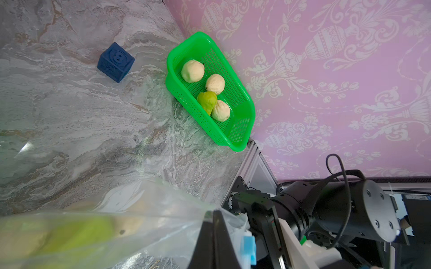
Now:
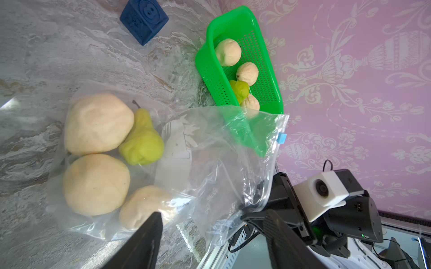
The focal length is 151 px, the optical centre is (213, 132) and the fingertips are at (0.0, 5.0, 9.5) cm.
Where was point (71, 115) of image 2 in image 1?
[70, 146]
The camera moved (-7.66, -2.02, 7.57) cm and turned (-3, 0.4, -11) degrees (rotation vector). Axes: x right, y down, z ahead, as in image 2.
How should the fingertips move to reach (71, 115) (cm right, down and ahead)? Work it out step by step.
Match in image 1: (70, 146)
Lens distortion: small
Without the rotation = (70, 146) rotated by (3, -0.4, 11) degrees = (69, 110)
Parallax in y = 110 - 115 = -5 px, too small to triangulate
Estimated depth: about 18.7 cm
Right of the camera: about -17.7 cm
Down from the camera: about -2.0 cm
Offset = (right, down, depth) - fingertips = (-17.7, -2.0, 18.7) - (0.0, 5.0, 9.5) = (-17.7, -7.0, 9.2) cm
Would closing now pinch that exact spot? no
